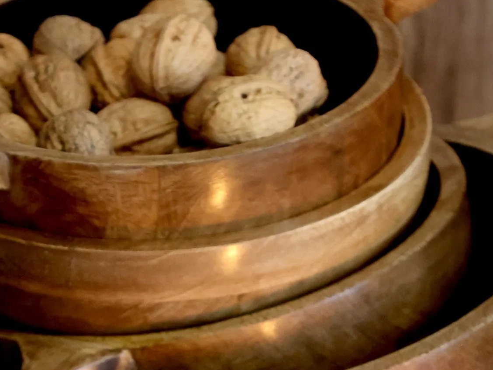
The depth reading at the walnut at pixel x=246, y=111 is 98 centimetres.
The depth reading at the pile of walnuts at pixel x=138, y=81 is 104 centimetres.
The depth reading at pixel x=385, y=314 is 98 centimetres.
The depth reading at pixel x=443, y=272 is 100 centimetres.
